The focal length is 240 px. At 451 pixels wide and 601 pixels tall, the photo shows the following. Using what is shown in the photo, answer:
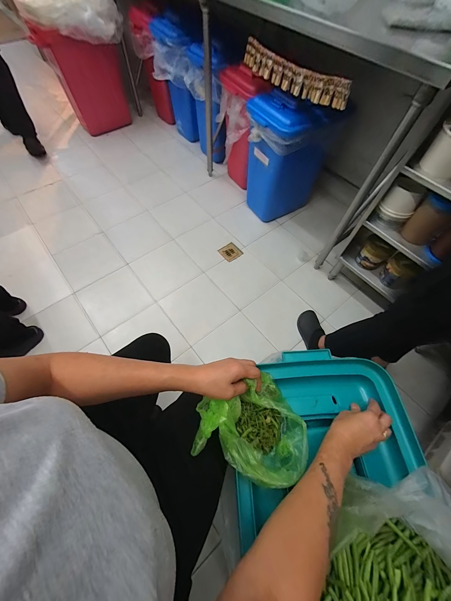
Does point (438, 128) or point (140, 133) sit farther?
point (140, 133)

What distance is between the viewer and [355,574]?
0.307m

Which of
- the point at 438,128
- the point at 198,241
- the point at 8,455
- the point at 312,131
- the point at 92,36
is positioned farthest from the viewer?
the point at 92,36

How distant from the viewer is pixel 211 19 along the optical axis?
1100mm

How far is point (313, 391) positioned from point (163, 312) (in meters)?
0.872

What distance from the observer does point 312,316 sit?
1.141 m

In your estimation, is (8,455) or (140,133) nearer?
(8,455)

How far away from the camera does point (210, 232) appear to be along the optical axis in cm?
144.2

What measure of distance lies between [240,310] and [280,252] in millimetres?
466

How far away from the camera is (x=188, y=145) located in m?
2.009

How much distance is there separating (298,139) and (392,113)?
511 millimetres

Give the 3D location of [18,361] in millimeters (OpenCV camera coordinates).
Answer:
(-258, 76, 293)

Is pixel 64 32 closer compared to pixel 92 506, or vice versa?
pixel 92 506

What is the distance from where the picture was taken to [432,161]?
72.1cm

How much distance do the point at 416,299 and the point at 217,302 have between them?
80.8 centimetres

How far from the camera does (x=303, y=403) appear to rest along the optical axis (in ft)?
1.584

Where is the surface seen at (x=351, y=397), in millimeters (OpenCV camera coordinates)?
(261, 200, 486)

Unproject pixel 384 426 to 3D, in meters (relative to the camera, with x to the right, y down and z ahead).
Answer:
(0.276, 0.218, 0.408)

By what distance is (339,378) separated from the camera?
0.489 metres

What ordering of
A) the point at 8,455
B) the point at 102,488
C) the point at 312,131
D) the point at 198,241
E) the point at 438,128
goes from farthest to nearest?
the point at 198,241 > the point at 312,131 > the point at 438,128 > the point at 102,488 > the point at 8,455

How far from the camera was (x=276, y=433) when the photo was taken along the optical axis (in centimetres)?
44.0

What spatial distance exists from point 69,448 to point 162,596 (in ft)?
0.425

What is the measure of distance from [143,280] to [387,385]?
117.5 cm
